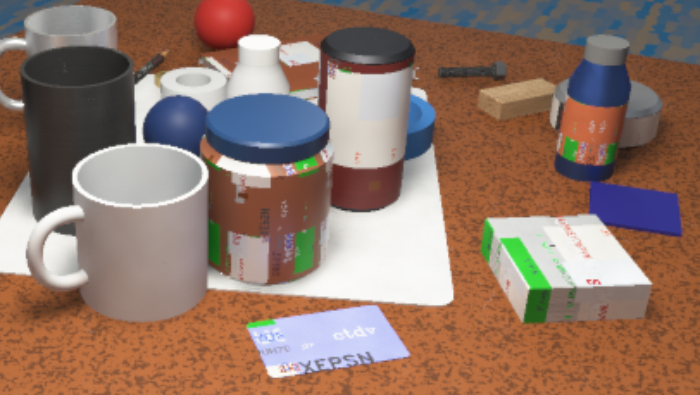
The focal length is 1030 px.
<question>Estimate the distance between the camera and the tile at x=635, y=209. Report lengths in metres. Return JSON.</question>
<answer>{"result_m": 0.792}</answer>
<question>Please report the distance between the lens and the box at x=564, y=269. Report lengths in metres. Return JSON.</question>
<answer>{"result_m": 0.666}</answer>
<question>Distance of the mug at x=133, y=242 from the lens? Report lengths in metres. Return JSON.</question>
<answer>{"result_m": 0.596}</answer>
